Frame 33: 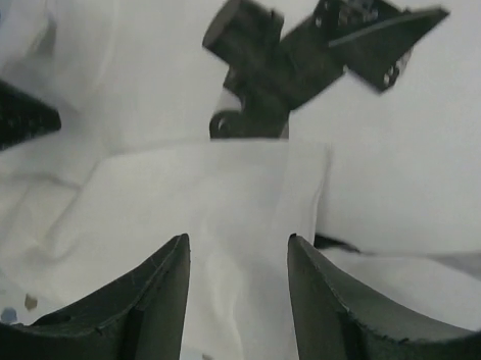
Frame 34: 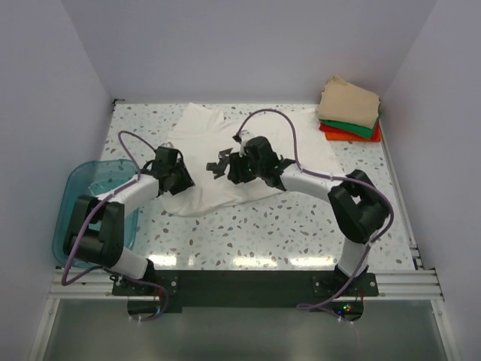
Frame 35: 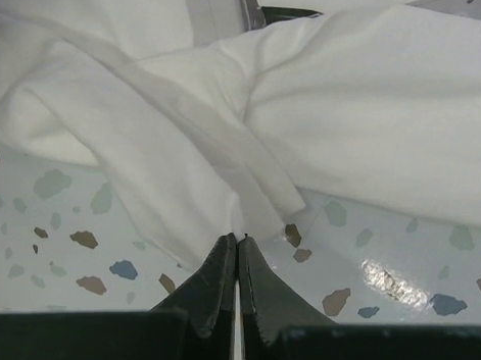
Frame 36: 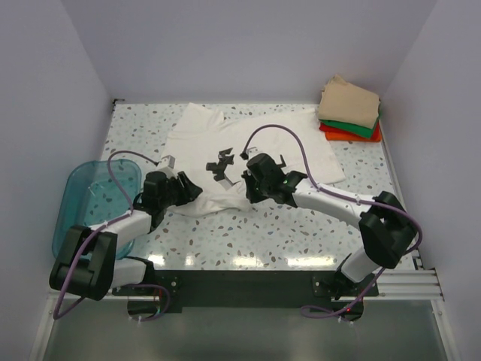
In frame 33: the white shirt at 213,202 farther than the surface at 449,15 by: 1.5 inches
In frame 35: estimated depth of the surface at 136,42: 9.0 inches
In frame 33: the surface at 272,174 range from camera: 8.6 inches
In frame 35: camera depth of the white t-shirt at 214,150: 8.3 inches
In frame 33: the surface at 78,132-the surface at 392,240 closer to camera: the surface at 392,240
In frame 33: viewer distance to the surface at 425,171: 7.6 inches
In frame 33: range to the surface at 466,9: 7.4 inches
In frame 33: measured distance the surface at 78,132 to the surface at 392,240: 7.9 inches
